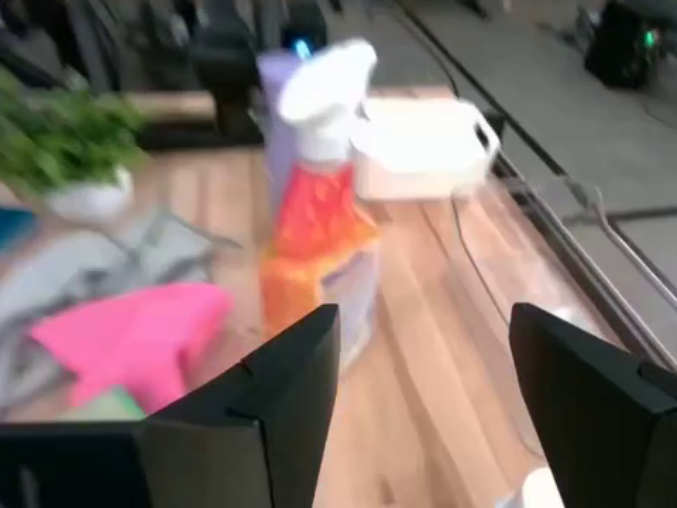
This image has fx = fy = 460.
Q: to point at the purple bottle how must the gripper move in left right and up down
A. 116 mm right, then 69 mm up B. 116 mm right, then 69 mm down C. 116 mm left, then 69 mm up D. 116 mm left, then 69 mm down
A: C. 116 mm left, then 69 mm up
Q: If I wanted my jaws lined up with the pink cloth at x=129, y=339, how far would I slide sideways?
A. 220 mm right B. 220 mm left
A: B. 220 mm left
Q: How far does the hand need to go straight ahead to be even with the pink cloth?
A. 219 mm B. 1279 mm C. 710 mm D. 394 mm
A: A. 219 mm
